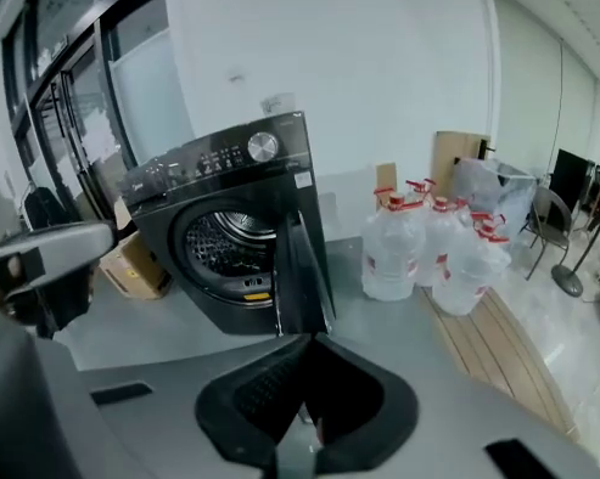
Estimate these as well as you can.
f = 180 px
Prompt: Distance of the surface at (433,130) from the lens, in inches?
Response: Maybe 41.8 inches.

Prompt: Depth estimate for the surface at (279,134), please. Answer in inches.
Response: Estimated at 15.2 inches.

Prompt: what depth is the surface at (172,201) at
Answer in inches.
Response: Around 18.1 inches.

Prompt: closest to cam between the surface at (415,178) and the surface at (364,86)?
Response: That would be the surface at (364,86).

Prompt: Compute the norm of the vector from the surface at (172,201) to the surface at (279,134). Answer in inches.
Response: Looks like 13.4 inches.

